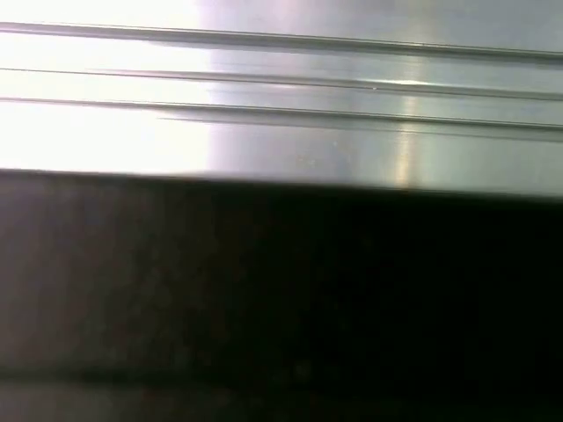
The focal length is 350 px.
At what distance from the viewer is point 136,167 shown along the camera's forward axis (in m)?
0.176

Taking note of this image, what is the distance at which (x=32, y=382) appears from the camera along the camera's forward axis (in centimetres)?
16.3

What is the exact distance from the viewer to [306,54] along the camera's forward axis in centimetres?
17.3

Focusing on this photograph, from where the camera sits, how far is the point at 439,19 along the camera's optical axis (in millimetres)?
174

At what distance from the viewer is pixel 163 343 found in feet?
0.533

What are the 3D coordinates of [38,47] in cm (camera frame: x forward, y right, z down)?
(17.1, -12.0, -8.4)

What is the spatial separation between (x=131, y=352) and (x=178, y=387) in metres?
0.027

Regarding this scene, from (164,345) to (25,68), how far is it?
15.3 centimetres

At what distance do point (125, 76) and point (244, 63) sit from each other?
0.060 metres

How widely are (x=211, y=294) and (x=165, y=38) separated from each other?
12.8cm

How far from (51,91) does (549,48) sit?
0.251m

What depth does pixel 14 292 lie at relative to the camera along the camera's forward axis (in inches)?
6.45

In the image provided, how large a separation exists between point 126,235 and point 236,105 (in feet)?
0.272

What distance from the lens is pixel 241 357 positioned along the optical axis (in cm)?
16.2

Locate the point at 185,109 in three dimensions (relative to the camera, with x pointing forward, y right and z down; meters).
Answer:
(0.177, -0.048, -0.054)

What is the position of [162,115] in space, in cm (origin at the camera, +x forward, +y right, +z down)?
(17.6, -6.0, -5.1)

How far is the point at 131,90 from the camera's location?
0.569 ft

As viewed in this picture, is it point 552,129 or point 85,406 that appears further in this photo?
point 552,129

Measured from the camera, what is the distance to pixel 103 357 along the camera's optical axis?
6.40 inches
